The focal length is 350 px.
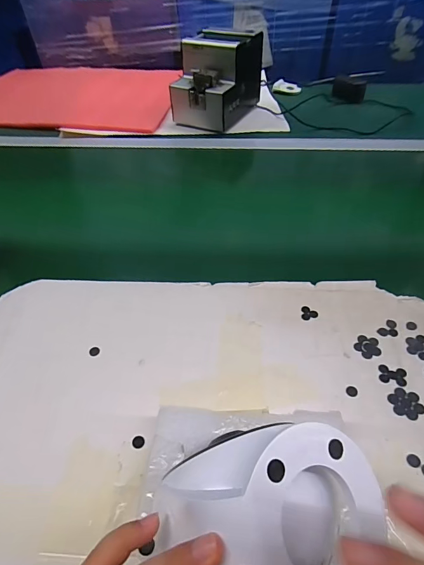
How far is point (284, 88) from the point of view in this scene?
35.79 inches

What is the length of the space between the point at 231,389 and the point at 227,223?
0.955m

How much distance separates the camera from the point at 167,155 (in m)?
1.168

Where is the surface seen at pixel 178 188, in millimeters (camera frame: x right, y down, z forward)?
(-116, -322, 1209)

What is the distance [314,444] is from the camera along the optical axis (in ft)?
0.597

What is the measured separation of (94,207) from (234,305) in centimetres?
88.5

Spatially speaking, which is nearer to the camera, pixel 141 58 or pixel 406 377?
pixel 406 377

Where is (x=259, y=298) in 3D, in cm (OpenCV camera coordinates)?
(5.5, 1.8, 41.3)

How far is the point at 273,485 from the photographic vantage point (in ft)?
0.536

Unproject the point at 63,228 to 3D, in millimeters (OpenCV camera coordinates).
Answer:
(-480, -175, 1142)

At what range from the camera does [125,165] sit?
114.7 centimetres

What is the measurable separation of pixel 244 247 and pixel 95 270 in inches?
20.11

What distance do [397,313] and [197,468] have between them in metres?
0.296

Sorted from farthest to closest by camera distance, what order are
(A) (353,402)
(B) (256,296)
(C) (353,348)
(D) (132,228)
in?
1. (D) (132,228)
2. (B) (256,296)
3. (C) (353,348)
4. (A) (353,402)

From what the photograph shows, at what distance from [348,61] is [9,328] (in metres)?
1.099

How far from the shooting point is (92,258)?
1.177 metres

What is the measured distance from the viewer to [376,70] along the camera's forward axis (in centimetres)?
101.5

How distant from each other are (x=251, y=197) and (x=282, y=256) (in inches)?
8.89

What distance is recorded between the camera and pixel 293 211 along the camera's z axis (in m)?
1.194

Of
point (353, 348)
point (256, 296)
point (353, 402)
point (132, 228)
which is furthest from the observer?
point (132, 228)

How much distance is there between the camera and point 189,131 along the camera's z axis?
763 millimetres

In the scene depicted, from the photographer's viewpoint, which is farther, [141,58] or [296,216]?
[296,216]

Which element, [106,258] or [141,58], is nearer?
[141,58]
